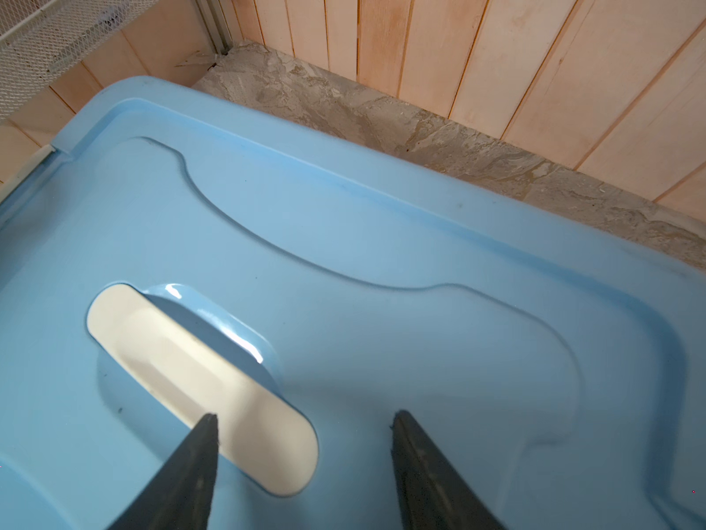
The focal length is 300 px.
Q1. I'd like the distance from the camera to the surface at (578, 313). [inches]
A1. 4.4 in or so.

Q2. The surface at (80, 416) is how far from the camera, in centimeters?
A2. 9.9 cm, roughly.

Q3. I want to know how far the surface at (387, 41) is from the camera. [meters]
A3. Depth: 0.359 m.

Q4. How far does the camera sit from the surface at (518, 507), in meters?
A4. The surface at (518, 507) sits about 0.093 m away.

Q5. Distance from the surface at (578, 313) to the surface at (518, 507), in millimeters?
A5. About 59 mm.

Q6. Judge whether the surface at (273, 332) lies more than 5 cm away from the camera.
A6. yep

